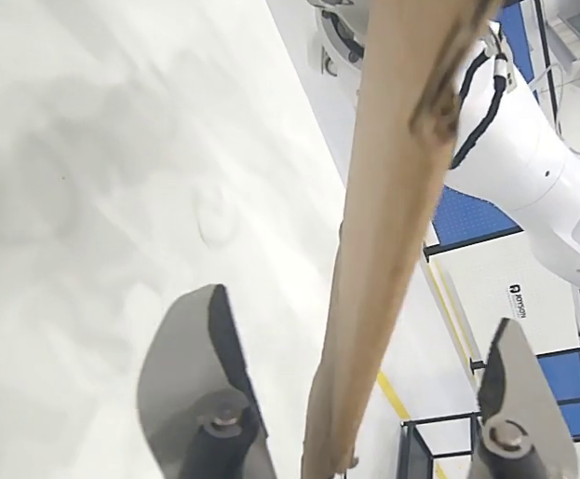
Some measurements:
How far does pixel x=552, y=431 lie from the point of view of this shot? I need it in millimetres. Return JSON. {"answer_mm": 82}
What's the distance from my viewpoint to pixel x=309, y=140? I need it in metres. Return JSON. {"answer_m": 0.619}
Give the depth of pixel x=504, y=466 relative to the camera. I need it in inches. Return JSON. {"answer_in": 2.9}
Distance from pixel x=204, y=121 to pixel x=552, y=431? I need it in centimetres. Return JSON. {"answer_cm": 38.7}
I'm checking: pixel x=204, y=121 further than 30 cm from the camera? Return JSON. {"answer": true}
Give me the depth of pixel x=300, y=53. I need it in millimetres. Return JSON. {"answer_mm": 2435}
